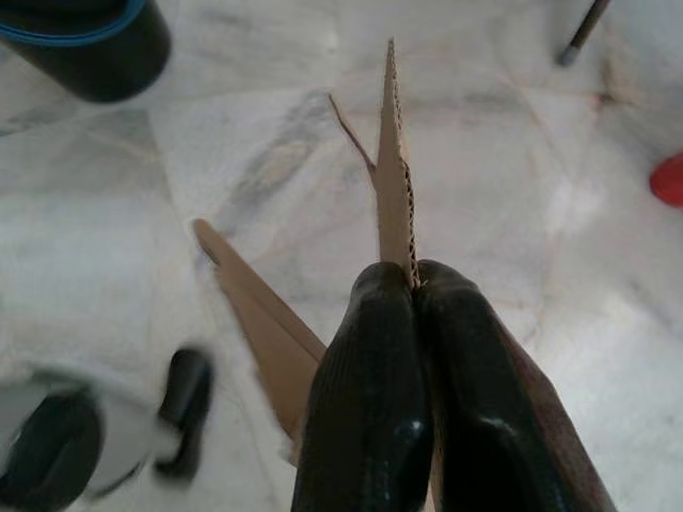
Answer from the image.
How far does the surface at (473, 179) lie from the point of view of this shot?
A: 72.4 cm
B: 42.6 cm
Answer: A
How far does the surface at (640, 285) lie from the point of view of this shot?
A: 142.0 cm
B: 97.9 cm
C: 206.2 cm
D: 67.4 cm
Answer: D
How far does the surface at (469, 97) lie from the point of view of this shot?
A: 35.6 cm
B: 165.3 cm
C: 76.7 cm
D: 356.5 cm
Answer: C
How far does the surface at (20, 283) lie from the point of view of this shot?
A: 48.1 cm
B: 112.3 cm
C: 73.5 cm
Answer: C
